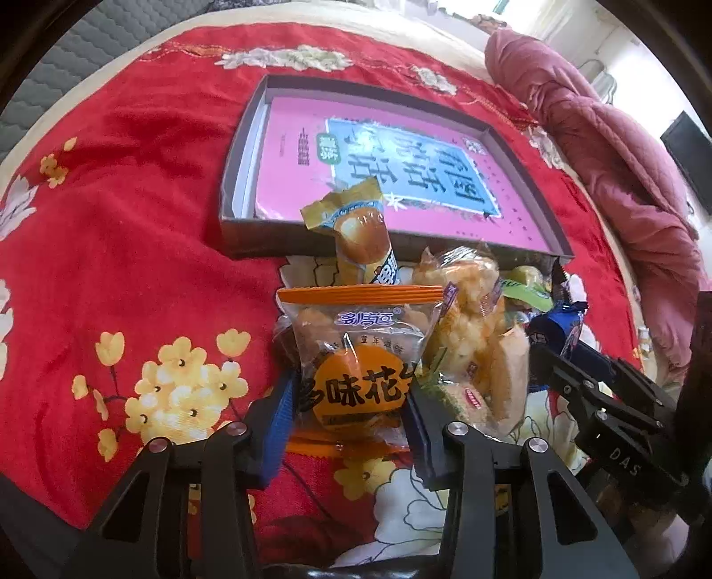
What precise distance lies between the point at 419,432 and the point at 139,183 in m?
0.24

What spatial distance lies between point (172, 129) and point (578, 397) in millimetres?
352

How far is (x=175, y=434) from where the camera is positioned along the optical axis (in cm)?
9.5

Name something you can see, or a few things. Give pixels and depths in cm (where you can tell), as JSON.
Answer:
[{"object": "shallow grey box", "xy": [232, 177], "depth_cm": 14.4}, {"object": "crumpled pink quilt", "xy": [613, 147]}, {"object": "orange-trimmed peanut packet", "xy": [360, 351], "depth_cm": 10.2}, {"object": "yellow sausage packet", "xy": [360, 232], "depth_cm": 11.8}]

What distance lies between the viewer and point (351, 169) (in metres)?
0.20

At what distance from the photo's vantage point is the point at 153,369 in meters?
0.10

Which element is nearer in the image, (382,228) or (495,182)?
(382,228)

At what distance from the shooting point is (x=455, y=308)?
0.13 m

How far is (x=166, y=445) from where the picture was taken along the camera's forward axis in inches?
2.43

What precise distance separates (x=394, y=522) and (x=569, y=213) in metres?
0.46

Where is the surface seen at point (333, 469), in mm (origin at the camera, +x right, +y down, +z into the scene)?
(-8, 77, 112)

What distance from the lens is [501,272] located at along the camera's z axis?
0.660ft

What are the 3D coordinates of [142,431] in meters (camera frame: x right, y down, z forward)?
(-0.095, 0.058, 0.089)

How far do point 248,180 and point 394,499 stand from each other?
8.55 inches

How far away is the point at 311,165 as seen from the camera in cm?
19.3

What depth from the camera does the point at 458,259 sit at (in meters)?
0.14

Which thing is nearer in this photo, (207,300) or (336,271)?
(207,300)
